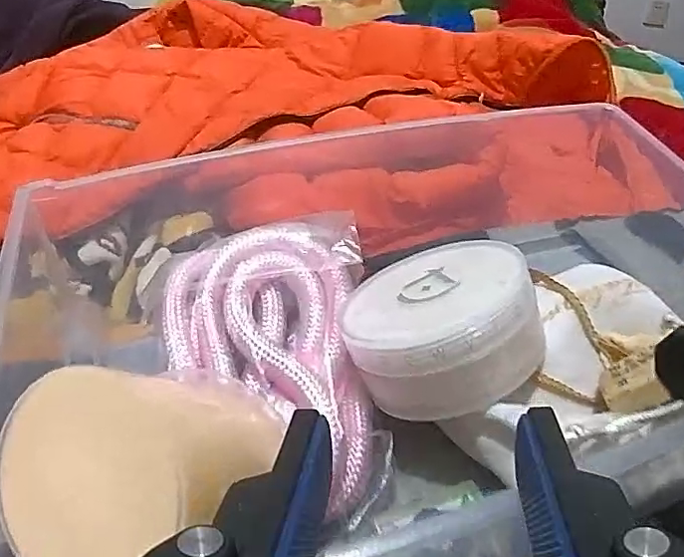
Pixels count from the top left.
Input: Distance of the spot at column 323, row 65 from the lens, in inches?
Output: Approximately 22.5 in
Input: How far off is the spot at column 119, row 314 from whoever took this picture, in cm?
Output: Approximately 24.0 cm
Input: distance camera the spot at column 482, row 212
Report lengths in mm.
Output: Approximately 274 mm
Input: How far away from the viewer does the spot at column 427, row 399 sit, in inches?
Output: Approximately 6.9 in
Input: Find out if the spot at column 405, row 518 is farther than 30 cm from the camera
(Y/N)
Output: N
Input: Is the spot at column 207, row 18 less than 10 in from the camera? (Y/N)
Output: N
